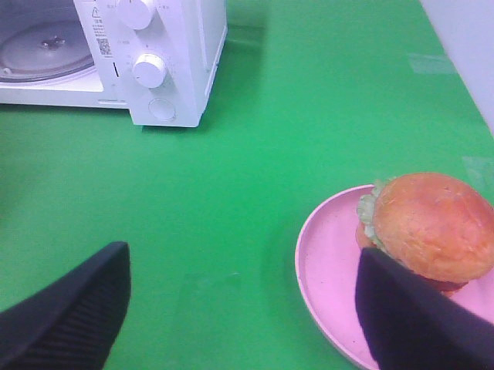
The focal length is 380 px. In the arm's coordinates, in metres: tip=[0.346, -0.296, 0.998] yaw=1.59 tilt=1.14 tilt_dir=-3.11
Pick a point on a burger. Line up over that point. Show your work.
Burger: at (428, 227)
Going straight down, the gripper lands: below the picture
Error right in the picture ~ 0.134 m
Error up in the picture ~ 0.106 m
Picture right, in the arm's axes = (cos(yaw), sin(yaw)) = (cos(1.59), sin(1.59)) = (-0.019, 1.000)
Picture up, in the arm's axes = (-sin(yaw), cos(yaw)) = (-1.000, -0.019)
Move = error right * picture right + error up * picture up = 0.134 * (-0.019, 1.000) + 0.106 * (-1.000, -0.019) = (-0.109, 0.132) m
Target = tip + move = (0.346, -0.296) + (-0.109, 0.132) = (0.237, -0.164) m
Distance to move = sqrt((-0.109)**2 + 0.132**2) = 0.171 m
Already lined up (within 0.02 m)? 0.171 >= 0.02, so no
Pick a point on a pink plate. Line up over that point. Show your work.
Pink plate: at (328, 270)
Going straight down, the gripper lands: below the picture
Error right in the picture ~ 0.083 m
Error up in the picture ~ 0.134 m
Picture right, in the arm's axes = (cos(yaw), sin(yaw)) = (cos(1.59), sin(1.59)) = (-0.019, 1.000)
Picture up, in the arm's axes = (-sin(yaw), cos(yaw)) = (-1.000, -0.019)
Move = error right * picture right + error up * picture up = 0.083 * (-0.019, 1.000) + 0.134 * (-1.000, -0.019) = (-0.136, 0.080) m
Target = tip + move = (0.346, -0.296) + (-0.136, 0.080) = (0.210, -0.216) m
Distance to move = sqrt((-0.136)**2 + 0.080**2) = 0.158 m
Already lined up (within 0.02 m)? 0.158 >= 0.02, so no
